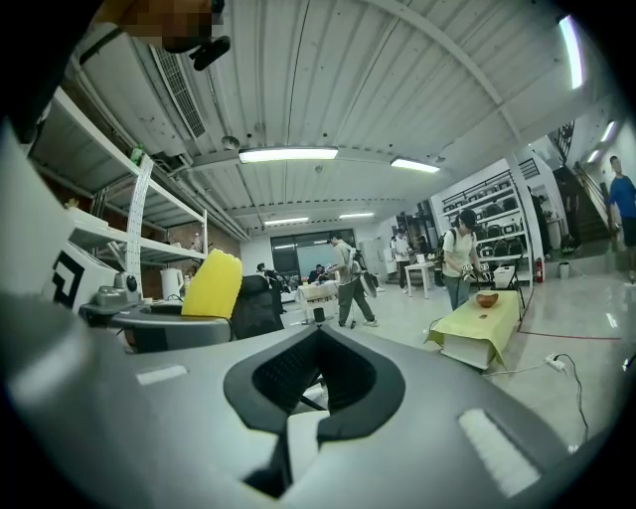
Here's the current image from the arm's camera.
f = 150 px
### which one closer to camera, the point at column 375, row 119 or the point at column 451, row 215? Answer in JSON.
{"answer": "point at column 375, row 119"}

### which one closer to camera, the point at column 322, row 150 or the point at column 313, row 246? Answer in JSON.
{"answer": "point at column 322, row 150"}

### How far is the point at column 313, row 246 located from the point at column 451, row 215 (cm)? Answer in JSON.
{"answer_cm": 387}

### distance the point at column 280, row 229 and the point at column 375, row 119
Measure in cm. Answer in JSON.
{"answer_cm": 367}

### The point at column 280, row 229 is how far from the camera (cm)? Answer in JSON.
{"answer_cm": 447}

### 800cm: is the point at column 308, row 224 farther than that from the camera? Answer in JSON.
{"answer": false}

